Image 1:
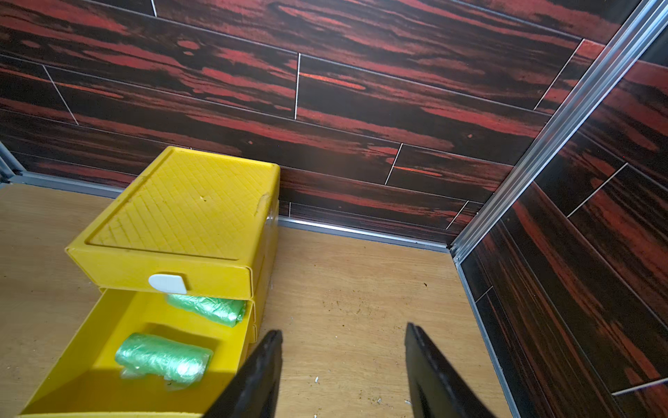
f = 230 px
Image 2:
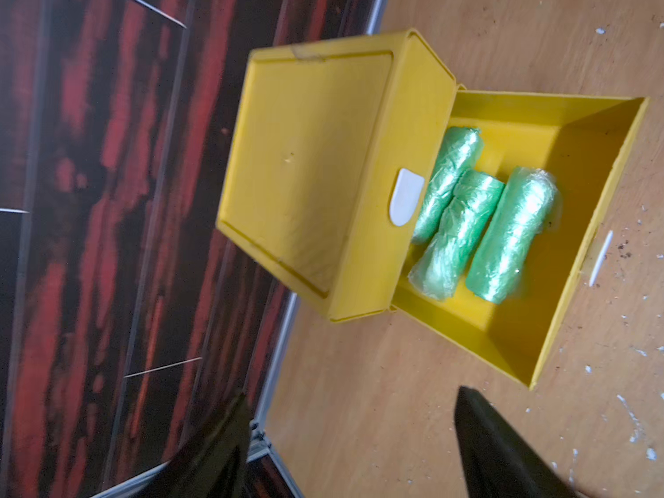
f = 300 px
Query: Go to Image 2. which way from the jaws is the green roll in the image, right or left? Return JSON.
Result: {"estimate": "right"}
